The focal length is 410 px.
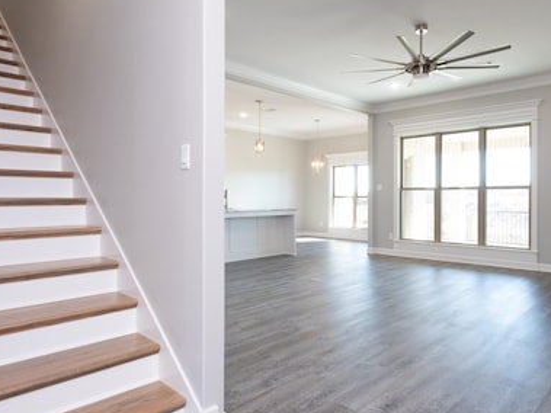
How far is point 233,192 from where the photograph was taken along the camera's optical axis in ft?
35.1

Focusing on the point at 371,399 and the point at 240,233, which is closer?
the point at 371,399

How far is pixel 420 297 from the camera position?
449 centimetres

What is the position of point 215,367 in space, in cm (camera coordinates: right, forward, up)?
(-26, 194, -73)

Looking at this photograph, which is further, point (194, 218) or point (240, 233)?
point (240, 233)

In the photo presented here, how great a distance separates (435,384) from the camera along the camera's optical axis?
2.44 meters

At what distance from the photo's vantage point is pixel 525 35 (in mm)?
4458

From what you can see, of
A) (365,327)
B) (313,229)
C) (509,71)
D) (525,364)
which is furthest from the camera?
(313,229)

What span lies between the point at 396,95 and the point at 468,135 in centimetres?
146

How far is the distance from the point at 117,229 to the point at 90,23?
1.43 m

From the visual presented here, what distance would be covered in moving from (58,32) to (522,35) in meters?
4.65

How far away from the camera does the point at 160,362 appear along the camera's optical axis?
6.97 ft

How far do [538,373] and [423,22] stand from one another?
3.45 m

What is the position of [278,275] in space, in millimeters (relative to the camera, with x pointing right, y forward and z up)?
(64, 5858, -966)

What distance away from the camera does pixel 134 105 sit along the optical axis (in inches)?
94.0

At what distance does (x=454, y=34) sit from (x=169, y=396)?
4556mm

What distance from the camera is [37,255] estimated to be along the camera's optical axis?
248 centimetres

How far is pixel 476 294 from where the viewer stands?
4572 millimetres

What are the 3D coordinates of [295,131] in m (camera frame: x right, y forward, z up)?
(0.61, 11.48, 2.08)

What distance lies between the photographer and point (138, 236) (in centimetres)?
235

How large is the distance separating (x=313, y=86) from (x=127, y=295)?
5.29m

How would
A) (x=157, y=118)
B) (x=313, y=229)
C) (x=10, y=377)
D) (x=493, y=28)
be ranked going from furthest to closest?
(x=313, y=229) → (x=493, y=28) → (x=157, y=118) → (x=10, y=377)

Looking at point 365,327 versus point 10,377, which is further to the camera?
point 365,327
